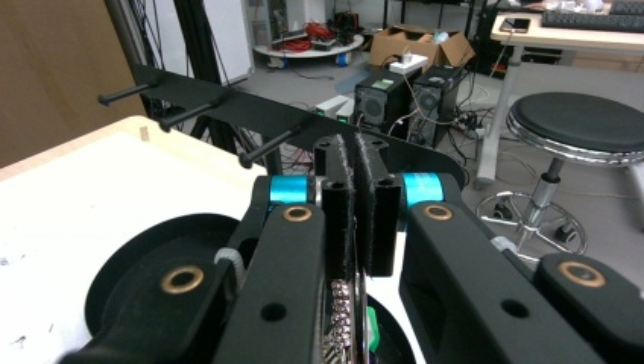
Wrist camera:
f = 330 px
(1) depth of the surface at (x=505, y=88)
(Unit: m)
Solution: That's 1.444 metres.
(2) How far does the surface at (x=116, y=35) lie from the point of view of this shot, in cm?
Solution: I'd say 160.7 centimetres.
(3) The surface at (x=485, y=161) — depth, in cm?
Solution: 149.2 centimetres or so.
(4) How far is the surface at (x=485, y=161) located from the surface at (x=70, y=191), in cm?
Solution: 151.0 centimetres or so.
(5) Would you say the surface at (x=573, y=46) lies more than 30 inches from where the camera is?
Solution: yes
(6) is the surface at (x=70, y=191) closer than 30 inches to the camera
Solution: yes
